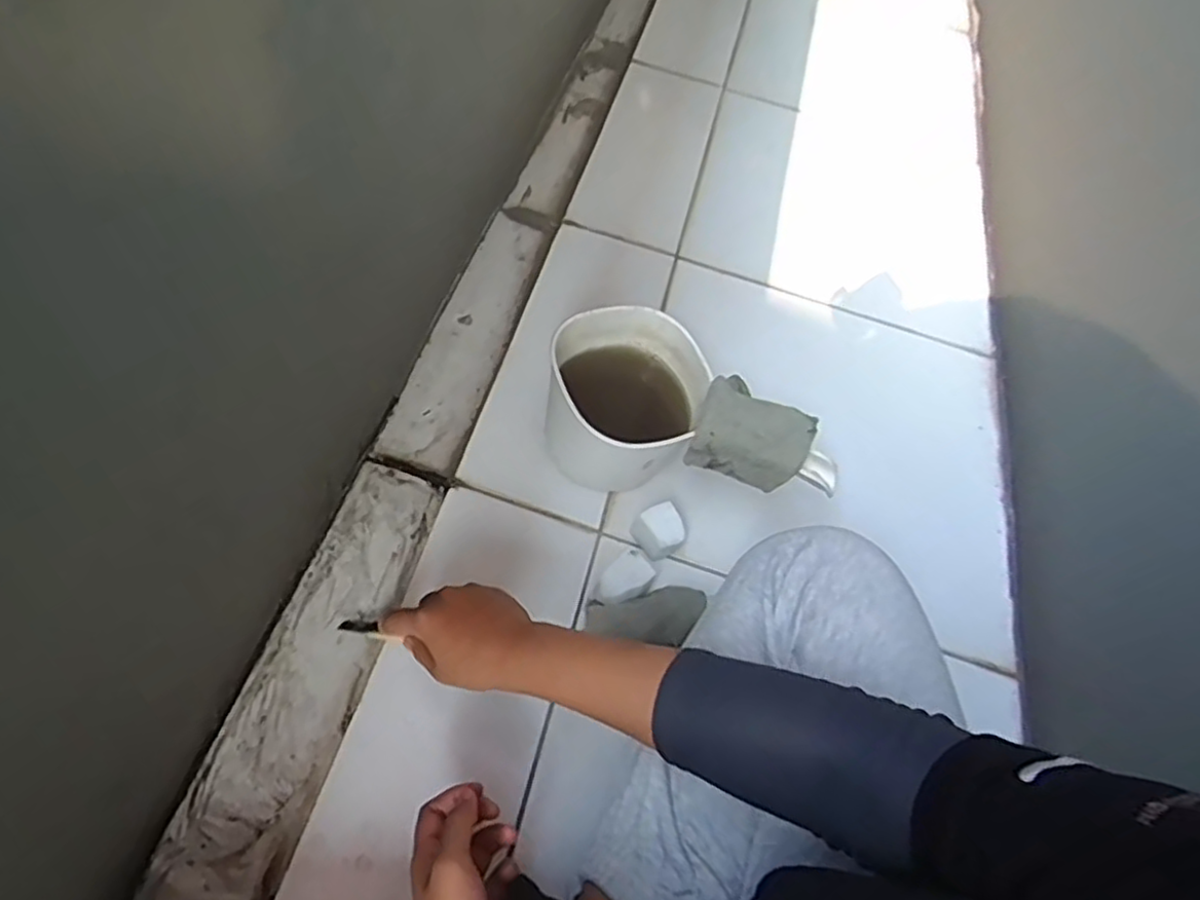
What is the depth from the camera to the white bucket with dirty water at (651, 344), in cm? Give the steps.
Opposite edges: (627, 305), (627, 491)
True size parallel to the image plane ≈ 17.7 cm
Size in pixels = 491 − 305 = 186 px
Focal length ≈ 700 px
Depth = focal length × true size / size in pixels = 700 × 17.7 / 186 = 66.6 cm
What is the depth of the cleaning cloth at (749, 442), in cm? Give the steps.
Opposite edges: (695, 421), (834, 472)
True size parallel to the image plane ≈ 13.0 cm
Size in pixels = √((834 − 695)² + (472 − 421)²) = 148 px
Depth = focal length × true size / size in pixels = 700 × 13.0 / 148 = 61.5 cm
